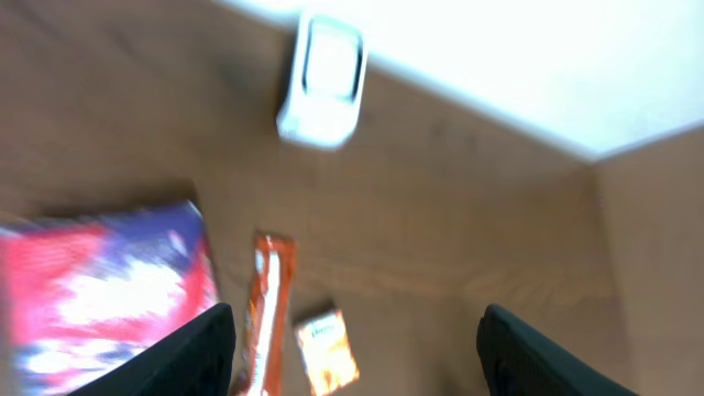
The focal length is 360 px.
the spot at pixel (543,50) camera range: 52.2cm
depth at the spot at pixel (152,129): 36.4cm
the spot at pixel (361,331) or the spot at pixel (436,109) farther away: the spot at pixel (436,109)
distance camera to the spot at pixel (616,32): 48.6cm
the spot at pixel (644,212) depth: 77.6cm
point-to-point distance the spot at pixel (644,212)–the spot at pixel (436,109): 55.7cm
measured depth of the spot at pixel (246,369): 35.4cm
